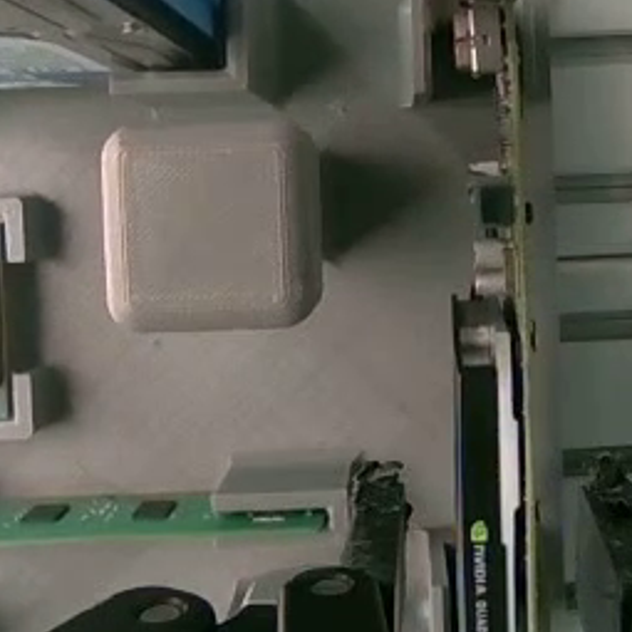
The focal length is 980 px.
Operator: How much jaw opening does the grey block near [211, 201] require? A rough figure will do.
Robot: 3 centimetres
